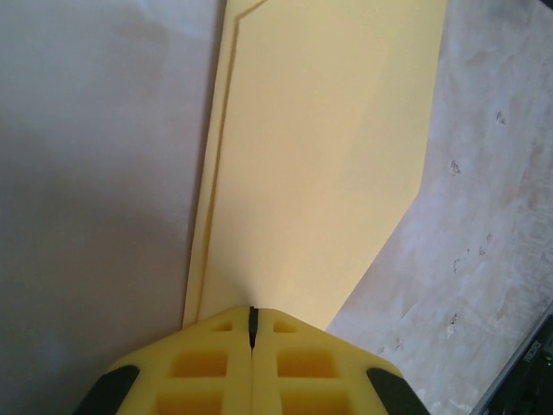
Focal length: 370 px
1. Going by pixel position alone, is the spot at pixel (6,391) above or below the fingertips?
Below.
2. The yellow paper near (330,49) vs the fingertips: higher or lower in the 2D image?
Higher.
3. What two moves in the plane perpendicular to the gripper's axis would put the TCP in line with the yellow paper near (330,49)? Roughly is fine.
20 mm right, then 64 mm up.
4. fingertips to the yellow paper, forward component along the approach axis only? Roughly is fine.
30 mm.
